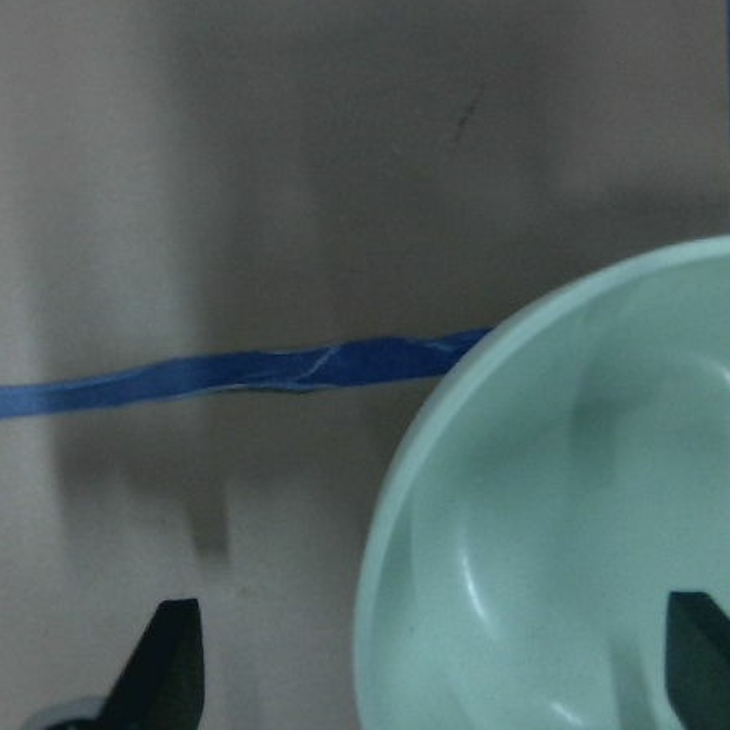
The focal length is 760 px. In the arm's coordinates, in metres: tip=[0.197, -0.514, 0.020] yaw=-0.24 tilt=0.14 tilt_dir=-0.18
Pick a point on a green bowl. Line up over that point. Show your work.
Green bowl: pixel (673, 425)
Where the gripper would land: (429, 612)
Error right in the picture ≈ 0.062 m
Error up in the picture ≈ 0.034 m
Picture right, in the arm's axes = (cos(yaw), sin(yaw)) = (cos(-0.24), sin(-0.24)) = (0.971, -0.238)
Picture up, in the arm's axes = (-sin(yaw), cos(yaw)) = (0.238, 0.971)
Move = error right * picture right + error up * picture up = 0.062 * (0.971, -0.238) + 0.034 * (0.238, 0.971) = (0.068, 0.018) m
Goal = tip + move = (0.197, -0.514) + (0.068, 0.018) = (0.265, -0.496) m
Length of the move = sqrt(0.068^2 + 0.018^2) = 0.070 m
Lined up before moving (within 0.02 m)? 0.070 >= 0.02, so no
